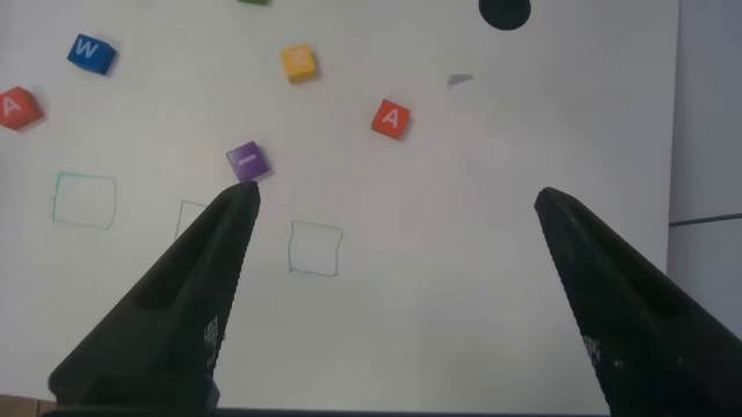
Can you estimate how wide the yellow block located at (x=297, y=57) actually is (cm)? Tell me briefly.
Side to side, the width of the yellow block located at (x=297, y=57) is about 3.0 cm.
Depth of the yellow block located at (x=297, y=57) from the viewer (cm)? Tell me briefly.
The yellow block located at (x=297, y=57) sits 37.7 cm from the camera.
